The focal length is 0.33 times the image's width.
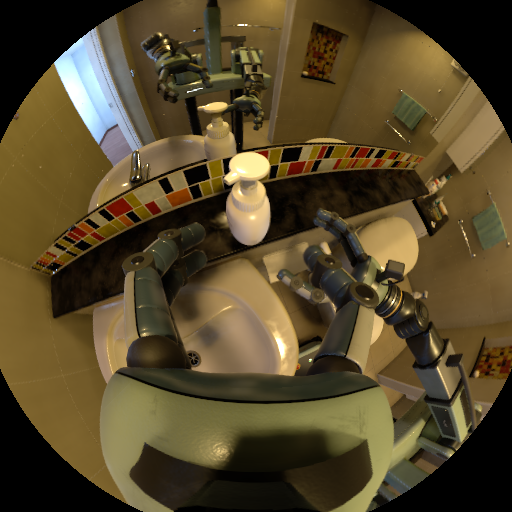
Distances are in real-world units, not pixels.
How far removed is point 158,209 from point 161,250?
0.309 m

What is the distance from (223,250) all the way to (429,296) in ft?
7.044

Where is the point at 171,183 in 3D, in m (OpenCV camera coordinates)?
(-0.162, -0.139, 0.275)

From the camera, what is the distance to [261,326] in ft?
1.314

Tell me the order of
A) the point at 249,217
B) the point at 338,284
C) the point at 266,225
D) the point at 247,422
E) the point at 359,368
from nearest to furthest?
the point at 247,422 → the point at 359,368 → the point at 338,284 → the point at 249,217 → the point at 266,225

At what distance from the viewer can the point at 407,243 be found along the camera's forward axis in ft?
1.812

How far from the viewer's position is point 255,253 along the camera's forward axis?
474mm

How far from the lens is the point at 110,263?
0.964 ft

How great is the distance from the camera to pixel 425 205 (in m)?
0.711

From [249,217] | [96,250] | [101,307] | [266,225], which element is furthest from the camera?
[101,307]

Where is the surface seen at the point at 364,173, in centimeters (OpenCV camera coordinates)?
(35.5, -27.0, 42.5)

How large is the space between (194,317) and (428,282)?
2.117 metres

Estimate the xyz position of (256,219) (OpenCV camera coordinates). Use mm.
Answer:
(1, -54, 244)

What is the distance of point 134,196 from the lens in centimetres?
25.4

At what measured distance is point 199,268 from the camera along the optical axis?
0.409 ft

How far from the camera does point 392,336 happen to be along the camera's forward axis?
1194 millimetres

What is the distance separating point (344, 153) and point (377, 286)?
354 millimetres

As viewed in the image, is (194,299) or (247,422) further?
(194,299)

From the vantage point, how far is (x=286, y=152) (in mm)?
304

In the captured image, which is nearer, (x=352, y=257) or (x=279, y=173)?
(x=352, y=257)

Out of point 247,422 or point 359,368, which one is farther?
point 359,368

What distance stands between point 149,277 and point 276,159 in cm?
34.6

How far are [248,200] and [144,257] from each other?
0.171 meters
